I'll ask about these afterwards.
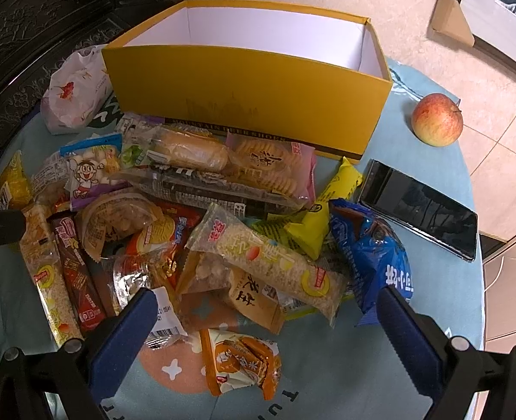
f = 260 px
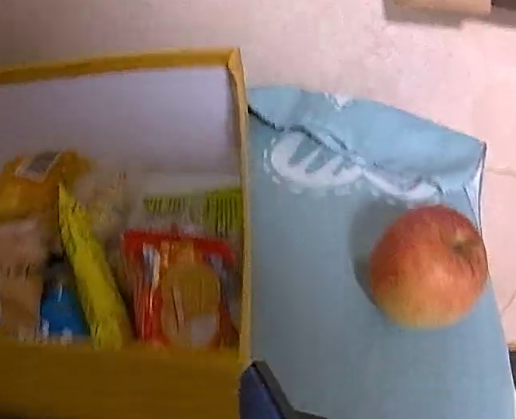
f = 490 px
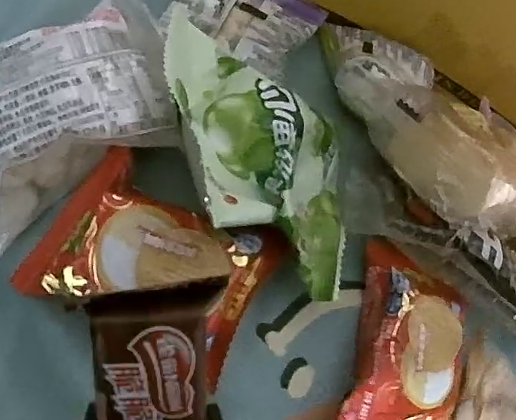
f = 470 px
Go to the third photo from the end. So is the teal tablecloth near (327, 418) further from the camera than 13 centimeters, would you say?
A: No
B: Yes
B

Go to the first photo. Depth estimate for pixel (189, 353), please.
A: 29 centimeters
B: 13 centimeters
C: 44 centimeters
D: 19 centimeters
D

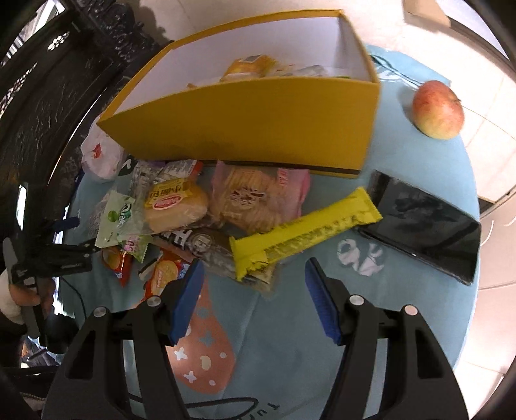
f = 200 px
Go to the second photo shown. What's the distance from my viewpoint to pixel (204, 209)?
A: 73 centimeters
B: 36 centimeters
B

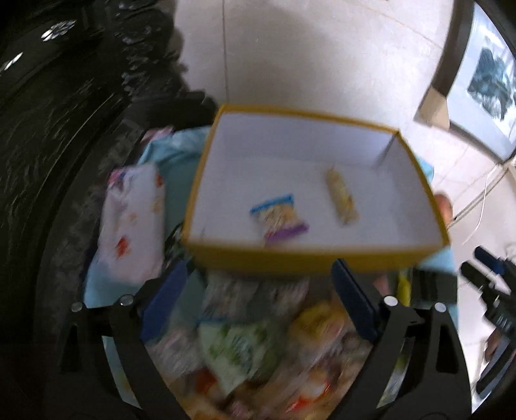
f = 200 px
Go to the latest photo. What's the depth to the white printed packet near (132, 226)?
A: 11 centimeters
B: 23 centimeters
B

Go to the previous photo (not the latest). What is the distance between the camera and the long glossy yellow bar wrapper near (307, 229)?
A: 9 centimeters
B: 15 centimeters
B

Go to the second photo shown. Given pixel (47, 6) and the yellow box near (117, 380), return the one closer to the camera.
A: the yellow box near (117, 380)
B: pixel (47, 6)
A

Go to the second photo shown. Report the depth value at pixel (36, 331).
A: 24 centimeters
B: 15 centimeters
A

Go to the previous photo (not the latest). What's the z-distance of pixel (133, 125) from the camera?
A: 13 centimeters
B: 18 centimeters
B

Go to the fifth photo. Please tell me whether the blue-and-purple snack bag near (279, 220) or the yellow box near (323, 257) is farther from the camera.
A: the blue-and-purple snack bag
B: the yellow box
A

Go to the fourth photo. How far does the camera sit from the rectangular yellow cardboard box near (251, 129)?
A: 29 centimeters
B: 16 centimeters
B

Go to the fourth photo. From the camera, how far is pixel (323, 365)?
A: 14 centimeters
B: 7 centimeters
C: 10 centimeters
A

